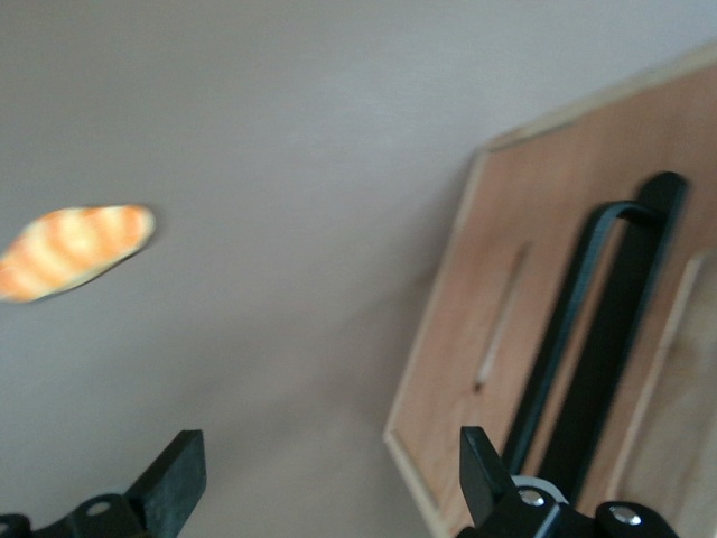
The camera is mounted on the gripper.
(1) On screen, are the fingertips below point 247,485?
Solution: no
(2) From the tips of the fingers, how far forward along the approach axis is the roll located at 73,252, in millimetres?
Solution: 214mm
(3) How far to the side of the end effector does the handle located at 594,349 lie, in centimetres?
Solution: right by 12.6cm
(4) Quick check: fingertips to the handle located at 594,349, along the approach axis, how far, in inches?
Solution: 2.0in
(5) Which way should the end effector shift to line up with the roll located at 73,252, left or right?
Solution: left
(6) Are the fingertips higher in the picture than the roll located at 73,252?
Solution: no
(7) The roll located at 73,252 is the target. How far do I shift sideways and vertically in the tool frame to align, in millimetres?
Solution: left by 232mm, then up by 37mm
